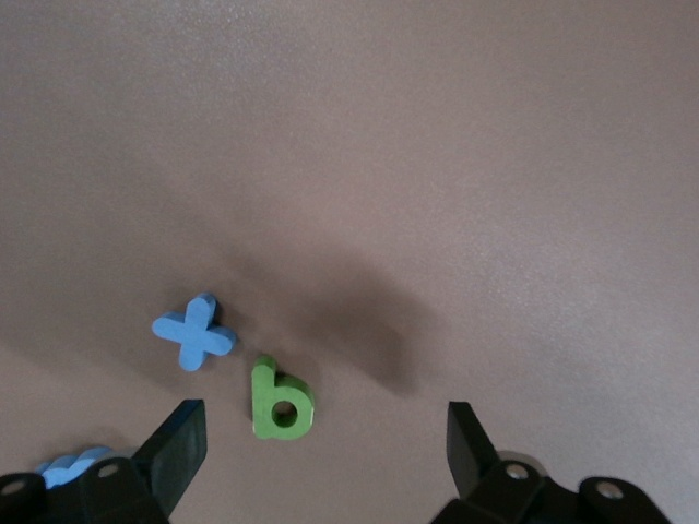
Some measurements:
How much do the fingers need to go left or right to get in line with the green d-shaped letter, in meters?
0.02 m left
